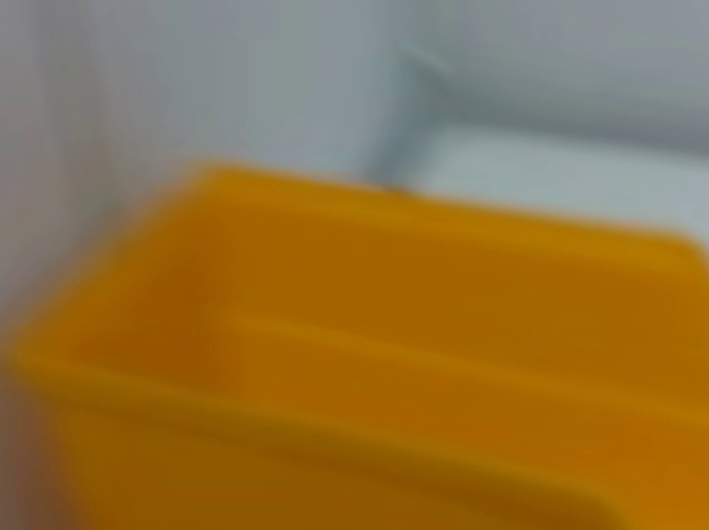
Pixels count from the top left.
- How much distance separates the camera from the spot at pixel (395, 121)?
- 30.2 inches
- What's the z-distance of the spot at pixel (81, 1) from the camera?
- 18.8 inches
- Which of these two is further from the camera: the spot at pixel (331, 526), the spot at pixel (112, 65)?
- the spot at pixel (112, 65)
- What is the true 3D distance from the spot at pixel (353, 145) to the spot at pixel (395, 121)?
- 1.8 inches
- Note to self: check how much farther the spot at pixel (353, 145) is from the camera than the spot at pixel (108, 183).
- 9.0 inches
- What is the depth value of the spot at pixel (600, 90)?
- 31.3 inches
